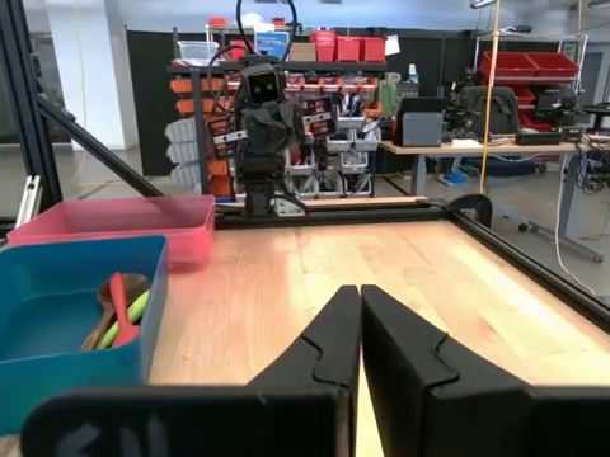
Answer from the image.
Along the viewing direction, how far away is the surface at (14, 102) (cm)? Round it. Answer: It's 65 cm away.
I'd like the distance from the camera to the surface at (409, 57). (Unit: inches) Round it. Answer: 191 in, roughly.
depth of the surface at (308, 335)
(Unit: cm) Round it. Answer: It's roughly 7 cm from the lens.
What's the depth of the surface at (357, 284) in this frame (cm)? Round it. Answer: About 53 cm.
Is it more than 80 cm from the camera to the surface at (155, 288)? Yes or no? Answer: No.
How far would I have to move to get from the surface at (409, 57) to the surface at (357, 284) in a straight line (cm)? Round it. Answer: ~495 cm
